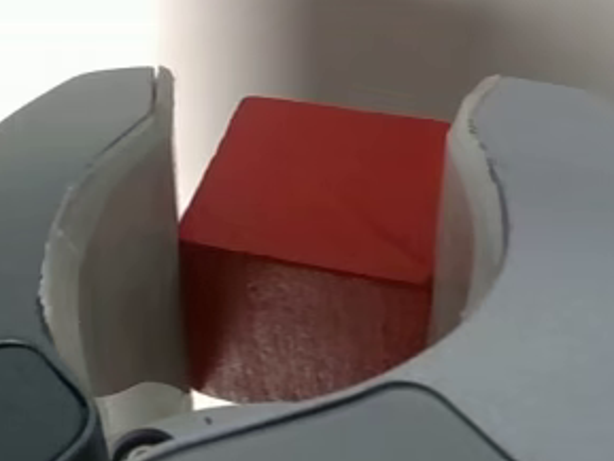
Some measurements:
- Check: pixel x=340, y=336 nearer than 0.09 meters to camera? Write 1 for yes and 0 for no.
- 0
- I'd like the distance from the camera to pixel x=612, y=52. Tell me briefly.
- Approximately 0.202 meters.
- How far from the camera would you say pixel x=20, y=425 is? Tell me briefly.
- It's about 0.066 meters away.
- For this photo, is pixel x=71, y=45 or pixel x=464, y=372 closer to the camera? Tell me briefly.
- Pretty sure it's pixel x=464, y=372.
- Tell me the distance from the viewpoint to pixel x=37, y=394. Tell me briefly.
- Its depth is about 0.069 meters.
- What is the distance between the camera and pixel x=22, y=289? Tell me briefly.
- Its depth is about 0.077 meters.
